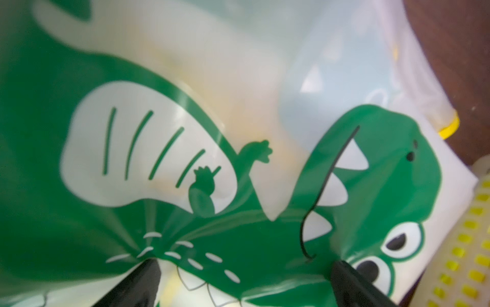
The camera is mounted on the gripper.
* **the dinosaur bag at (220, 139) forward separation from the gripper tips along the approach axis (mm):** 38
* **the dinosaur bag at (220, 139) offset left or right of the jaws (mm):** left by 15
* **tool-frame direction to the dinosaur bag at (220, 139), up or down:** up
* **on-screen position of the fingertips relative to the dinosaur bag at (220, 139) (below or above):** below
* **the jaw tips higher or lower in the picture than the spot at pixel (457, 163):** lower
